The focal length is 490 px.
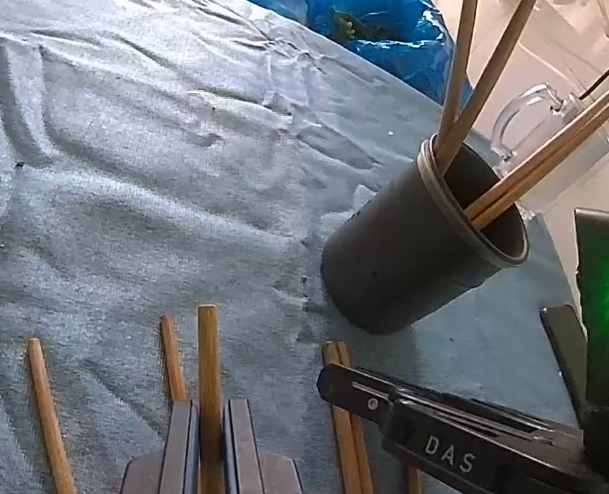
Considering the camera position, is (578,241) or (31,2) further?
(31,2)

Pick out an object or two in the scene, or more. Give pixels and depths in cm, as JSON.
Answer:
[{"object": "dark holder cup", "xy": [425, 253], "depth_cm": 24.2}]

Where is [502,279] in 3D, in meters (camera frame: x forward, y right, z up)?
(0.433, 0.189, -0.027)

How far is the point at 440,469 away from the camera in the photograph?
0.458ft

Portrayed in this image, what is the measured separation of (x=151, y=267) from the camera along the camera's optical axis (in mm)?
228

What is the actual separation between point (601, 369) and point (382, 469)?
0.473 feet

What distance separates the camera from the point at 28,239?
19.7 centimetres

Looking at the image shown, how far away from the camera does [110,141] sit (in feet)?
0.85

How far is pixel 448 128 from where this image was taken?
0.23m

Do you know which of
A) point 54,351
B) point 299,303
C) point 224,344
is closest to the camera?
point 54,351

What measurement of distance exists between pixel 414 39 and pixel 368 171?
1.334ft

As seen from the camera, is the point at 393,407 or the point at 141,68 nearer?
the point at 393,407

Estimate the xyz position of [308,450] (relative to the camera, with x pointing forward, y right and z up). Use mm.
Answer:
(221, 4, -97)

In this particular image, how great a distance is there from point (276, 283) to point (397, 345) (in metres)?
0.09

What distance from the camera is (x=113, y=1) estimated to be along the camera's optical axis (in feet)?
1.15

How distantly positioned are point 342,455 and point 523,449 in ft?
0.39

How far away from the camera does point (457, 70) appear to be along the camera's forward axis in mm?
210

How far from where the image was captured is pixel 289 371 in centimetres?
24.1
